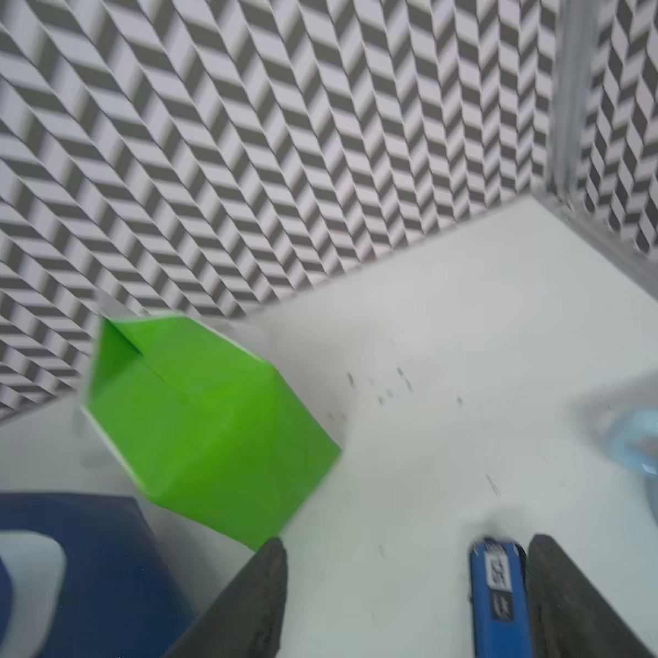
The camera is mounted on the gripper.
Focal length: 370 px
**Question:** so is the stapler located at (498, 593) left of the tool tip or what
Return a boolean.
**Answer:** false

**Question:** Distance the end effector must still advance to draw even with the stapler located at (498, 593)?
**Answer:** roughly 0.078 meters

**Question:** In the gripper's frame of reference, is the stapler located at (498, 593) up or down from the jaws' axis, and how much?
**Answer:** 0.147 meters down

